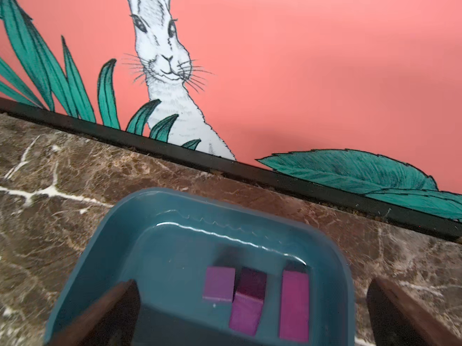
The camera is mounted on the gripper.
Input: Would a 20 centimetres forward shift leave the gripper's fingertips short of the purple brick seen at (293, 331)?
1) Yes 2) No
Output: 2
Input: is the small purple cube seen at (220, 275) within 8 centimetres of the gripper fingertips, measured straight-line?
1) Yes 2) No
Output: 2
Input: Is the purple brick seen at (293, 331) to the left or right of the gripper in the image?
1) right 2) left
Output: 1
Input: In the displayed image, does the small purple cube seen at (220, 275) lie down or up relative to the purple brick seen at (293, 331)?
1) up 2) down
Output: 1
